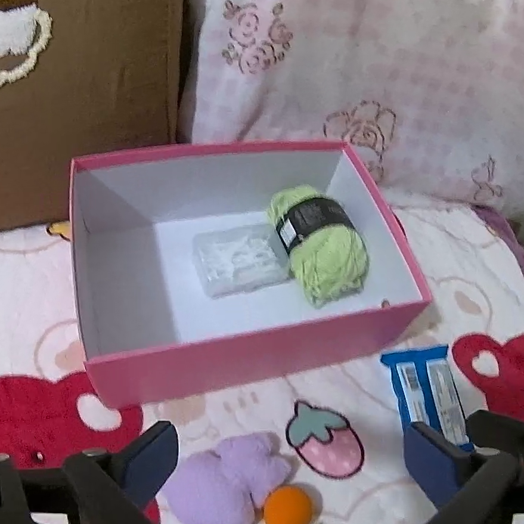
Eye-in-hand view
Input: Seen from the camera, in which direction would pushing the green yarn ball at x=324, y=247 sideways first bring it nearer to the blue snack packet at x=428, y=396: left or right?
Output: Right
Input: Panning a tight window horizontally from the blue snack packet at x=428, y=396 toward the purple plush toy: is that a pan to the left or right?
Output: Left
